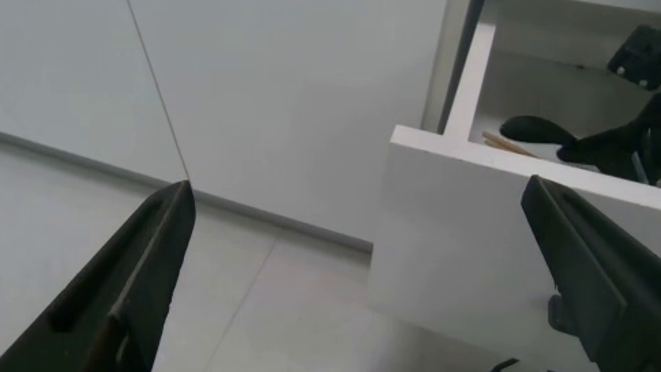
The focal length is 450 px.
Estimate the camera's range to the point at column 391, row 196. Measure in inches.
11.1 inches
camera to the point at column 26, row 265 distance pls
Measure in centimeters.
79.8 centimeters
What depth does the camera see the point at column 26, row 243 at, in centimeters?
82.9 centimeters
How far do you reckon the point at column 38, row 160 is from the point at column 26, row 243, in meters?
0.226 meters
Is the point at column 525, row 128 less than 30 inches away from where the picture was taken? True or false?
true
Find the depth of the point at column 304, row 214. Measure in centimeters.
73.9 centimeters
